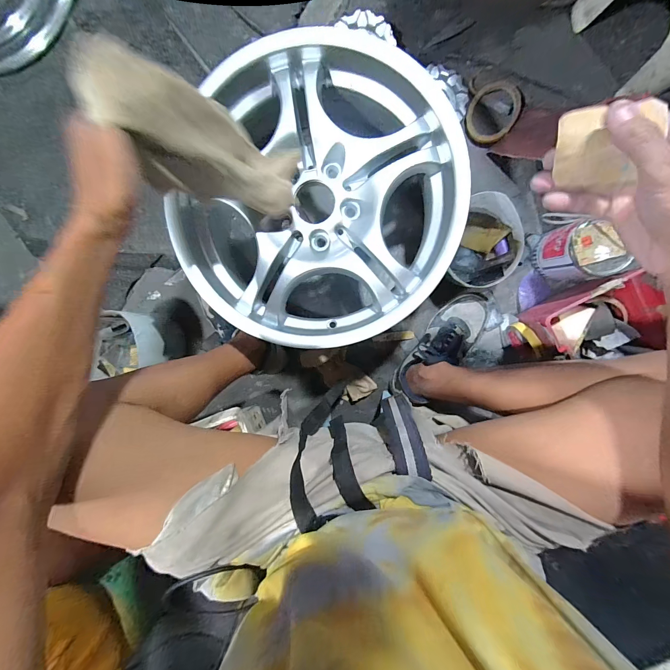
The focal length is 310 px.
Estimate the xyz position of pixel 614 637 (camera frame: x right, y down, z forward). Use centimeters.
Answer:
(40.9, 44.4, 44.9)

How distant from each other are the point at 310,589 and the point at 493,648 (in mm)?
137

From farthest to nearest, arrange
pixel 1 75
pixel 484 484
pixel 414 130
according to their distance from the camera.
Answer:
pixel 1 75 > pixel 414 130 > pixel 484 484

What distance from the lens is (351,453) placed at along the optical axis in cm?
38.1

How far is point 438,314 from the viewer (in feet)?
2.127

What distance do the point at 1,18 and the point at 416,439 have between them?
1171 mm

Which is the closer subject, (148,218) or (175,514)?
(175,514)

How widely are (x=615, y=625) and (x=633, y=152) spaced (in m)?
0.645

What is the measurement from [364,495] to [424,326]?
42.2 centimetres

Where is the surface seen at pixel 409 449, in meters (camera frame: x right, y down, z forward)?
(0.089, 0.137, 0.365)

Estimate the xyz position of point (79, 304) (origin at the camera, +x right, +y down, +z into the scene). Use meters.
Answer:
(-0.219, -0.026, 0.263)

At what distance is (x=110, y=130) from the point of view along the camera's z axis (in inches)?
10.45

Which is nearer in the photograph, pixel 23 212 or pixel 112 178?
pixel 112 178

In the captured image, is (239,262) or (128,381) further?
(239,262)

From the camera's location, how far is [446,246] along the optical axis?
47.1cm

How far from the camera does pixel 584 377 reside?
0.371 meters

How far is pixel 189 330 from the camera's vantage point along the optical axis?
75.3 centimetres

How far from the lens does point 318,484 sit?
0.365 metres

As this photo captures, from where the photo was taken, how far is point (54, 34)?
0.697 meters

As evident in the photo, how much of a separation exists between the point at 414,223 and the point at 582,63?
410mm

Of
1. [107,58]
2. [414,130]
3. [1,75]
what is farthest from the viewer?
[1,75]

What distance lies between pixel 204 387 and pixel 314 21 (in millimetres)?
756

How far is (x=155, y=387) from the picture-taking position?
1.312 ft
